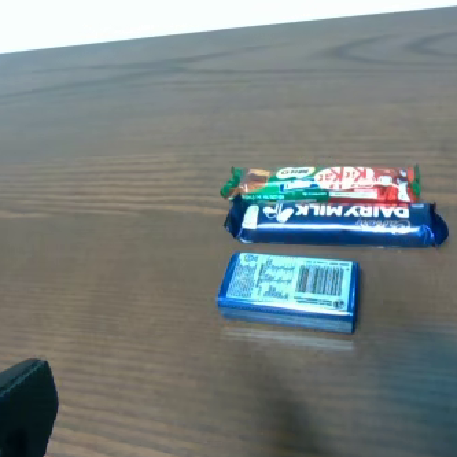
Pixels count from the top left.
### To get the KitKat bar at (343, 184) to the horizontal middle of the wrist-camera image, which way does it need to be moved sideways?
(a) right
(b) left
(b) left

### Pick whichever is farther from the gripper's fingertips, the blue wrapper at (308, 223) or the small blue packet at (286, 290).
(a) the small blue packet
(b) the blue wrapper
(b) the blue wrapper

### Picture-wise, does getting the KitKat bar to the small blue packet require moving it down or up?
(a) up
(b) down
(b) down

